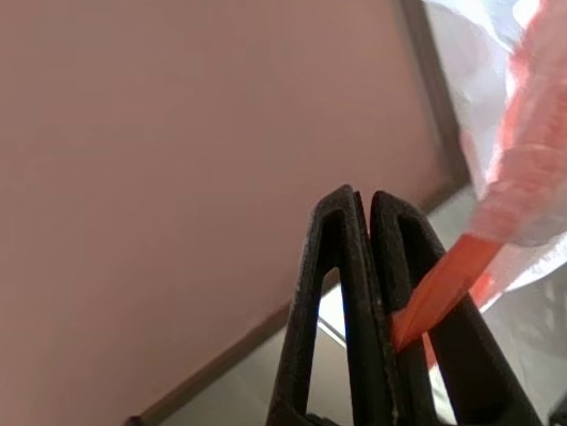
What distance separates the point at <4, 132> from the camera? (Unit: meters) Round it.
It's about 0.60 meters away.

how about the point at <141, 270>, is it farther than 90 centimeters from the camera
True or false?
false

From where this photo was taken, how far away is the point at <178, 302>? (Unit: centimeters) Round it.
Roughly 73 centimeters.

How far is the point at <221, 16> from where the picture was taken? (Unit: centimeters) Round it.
69 centimeters or so.

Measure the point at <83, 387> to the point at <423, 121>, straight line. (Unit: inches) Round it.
I'd say 20 inches.

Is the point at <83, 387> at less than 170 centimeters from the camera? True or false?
true

